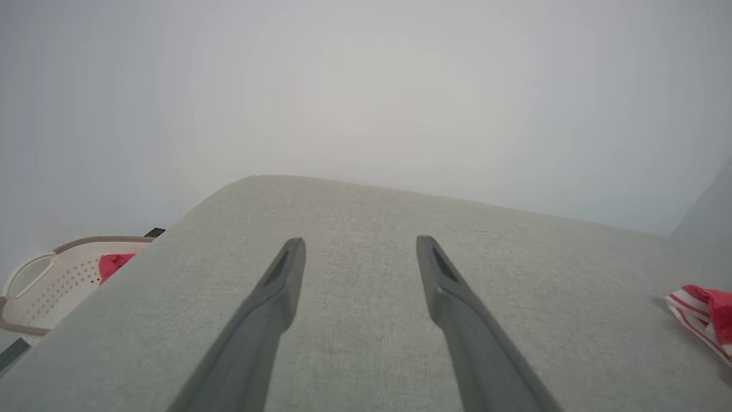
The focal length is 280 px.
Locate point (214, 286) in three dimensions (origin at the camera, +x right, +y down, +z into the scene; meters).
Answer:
(-0.134, 0.079, 0.249)

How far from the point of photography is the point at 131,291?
0.800 ft

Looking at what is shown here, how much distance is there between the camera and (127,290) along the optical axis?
245 millimetres

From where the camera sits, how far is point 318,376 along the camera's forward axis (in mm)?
190

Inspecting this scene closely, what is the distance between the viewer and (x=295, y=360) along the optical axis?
7.77 inches

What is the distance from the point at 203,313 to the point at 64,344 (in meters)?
0.102

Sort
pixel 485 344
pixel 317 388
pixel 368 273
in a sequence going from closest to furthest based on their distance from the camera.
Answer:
pixel 485 344 < pixel 317 388 < pixel 368 273

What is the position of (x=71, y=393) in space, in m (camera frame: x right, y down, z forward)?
(-0.192, 0.128, 0.170)

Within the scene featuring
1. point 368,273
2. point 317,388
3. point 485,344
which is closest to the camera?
point 485,344

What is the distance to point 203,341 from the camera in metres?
0.206

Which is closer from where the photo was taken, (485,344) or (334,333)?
(485,344)

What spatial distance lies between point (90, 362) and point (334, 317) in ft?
0.582

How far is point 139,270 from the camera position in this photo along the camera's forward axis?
0.875 feet

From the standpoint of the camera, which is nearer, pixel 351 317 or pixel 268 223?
pixel 351 317

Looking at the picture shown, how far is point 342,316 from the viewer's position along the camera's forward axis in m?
0.226

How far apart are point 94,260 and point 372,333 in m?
0.747

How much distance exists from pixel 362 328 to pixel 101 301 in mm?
228

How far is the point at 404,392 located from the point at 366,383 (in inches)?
1.01

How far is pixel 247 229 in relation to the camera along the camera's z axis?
1.046 feet

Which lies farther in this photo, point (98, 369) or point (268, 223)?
point (268, 223)

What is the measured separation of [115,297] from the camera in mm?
238

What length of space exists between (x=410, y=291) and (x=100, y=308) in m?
0.266

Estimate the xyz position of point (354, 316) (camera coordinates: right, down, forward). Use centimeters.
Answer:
(-0.8, 9.5, 22.6)
